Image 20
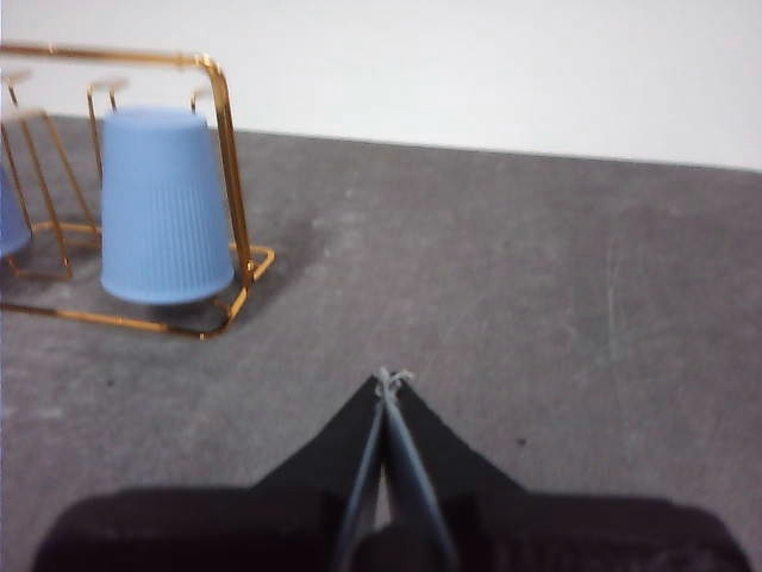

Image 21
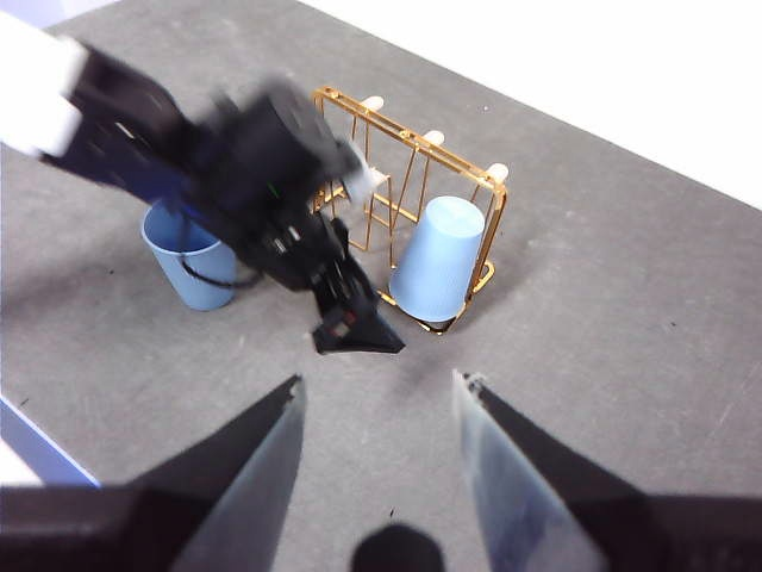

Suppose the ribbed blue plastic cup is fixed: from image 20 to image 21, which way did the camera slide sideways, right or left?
left
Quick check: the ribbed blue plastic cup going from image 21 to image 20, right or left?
left
